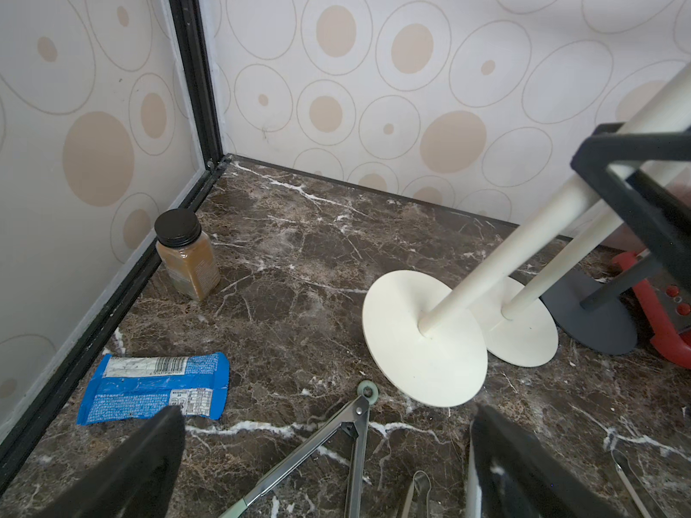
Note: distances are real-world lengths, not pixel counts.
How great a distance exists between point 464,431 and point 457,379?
8.3 centimetres

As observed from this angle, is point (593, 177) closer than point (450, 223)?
Yes

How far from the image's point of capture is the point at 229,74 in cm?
47.2

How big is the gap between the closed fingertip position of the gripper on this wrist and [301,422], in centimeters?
23.4

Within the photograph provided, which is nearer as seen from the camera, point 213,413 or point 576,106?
point 213,413

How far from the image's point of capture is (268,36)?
428mm

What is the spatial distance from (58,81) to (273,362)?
34.6cm

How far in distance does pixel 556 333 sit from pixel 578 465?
0.498 feet

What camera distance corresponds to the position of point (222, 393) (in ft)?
0.97

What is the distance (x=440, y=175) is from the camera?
1.820 feet

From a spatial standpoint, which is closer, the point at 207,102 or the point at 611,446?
the point at 611,446

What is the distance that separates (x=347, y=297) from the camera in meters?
0.40

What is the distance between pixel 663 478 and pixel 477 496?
23.3 centimetres

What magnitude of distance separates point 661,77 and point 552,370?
1.296 feet

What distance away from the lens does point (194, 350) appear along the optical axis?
0.32 meters

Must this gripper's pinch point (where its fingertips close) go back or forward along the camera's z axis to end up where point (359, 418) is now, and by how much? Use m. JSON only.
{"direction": "forward", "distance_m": 0.203}

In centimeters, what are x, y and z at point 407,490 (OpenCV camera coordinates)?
(5.8, 20.7, 28.2)

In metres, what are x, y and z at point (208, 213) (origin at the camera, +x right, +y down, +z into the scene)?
(-0.218, -0.068, 0.446)

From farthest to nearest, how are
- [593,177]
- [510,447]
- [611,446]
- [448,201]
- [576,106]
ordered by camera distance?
[448,201], [576,106], [611,446], [593,177], [510,447]

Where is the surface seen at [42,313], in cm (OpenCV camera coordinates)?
(-33.5, 5.6, 29.8)

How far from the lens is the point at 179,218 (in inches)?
11.46

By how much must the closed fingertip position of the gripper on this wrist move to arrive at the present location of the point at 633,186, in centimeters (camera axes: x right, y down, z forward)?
(16.1, -8.7, 7.2)

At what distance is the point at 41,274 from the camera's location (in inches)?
11.34

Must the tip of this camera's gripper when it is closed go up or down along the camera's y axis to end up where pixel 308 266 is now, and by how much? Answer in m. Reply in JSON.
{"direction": "up", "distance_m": 0.039}

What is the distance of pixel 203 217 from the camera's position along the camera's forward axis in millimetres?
438

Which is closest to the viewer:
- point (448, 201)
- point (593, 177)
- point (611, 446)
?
point (593, 177)

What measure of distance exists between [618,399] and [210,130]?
0.71 metres
